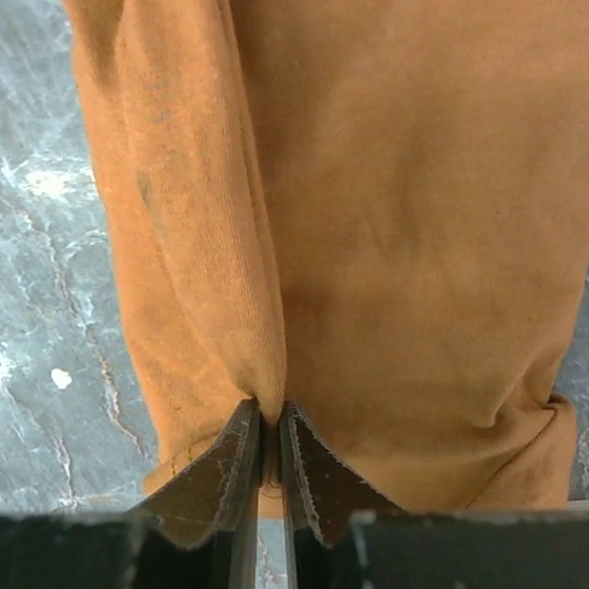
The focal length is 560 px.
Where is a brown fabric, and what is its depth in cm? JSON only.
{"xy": [347, 177], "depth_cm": 13.1}
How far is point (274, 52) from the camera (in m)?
0.12
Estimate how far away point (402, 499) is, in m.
0.17
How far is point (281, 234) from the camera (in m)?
0.14
